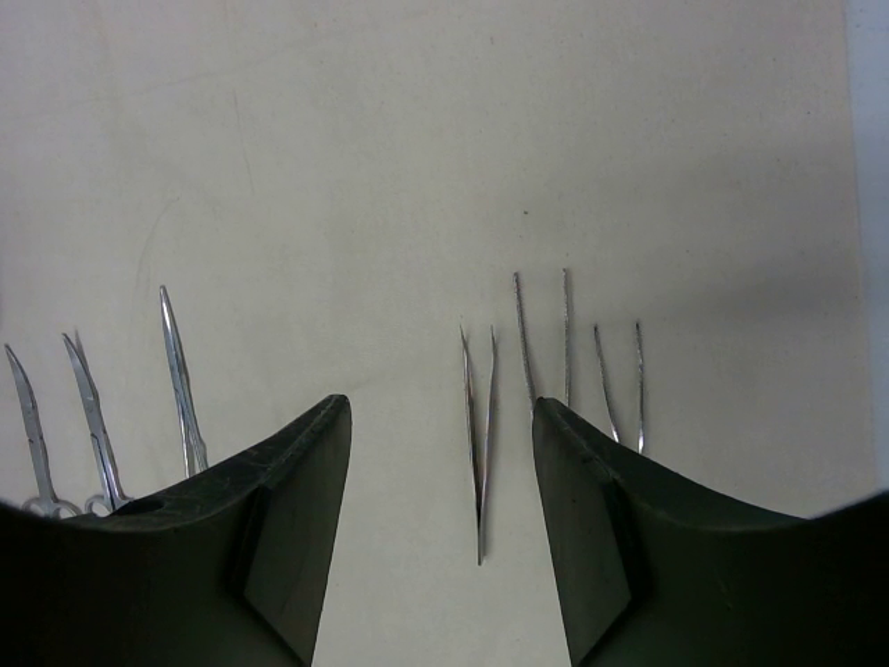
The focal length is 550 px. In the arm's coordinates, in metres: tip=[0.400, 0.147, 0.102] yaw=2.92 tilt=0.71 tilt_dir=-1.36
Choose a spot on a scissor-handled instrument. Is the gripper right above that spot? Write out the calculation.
Scissor-handled instrument: pixel (47, 503)
Going straight down, the gripper lands at: (508, 329)
Error right in the image ≈ -0.304 m
Error up in the image ≈ -0.143 m
Image right, in the arm's axes = (cos(yaw), sin(yaw)) = (cos(2.92), sin(2.92)) = (-0.976, 0.220)
Image up, in the arm's axes = (-sin(yaw), cos(yaw)) = (-0.220, -0.976)
Move = error right * image right + error up * image up = -0.304 * (-0.976, 0.220) + (-0.143) * (-0.220, -0.976) = (0.328, 0.073) m
Target = tip + move = (0.400, 0.147) + (0.328, 0.073) = (0.728, 0.220) m
Length of the move = sqrt(0.328^2 + 0.073^2) = 0.336 m
Lined up (within 0.02 m)? 0.336 >= 0.02, so no
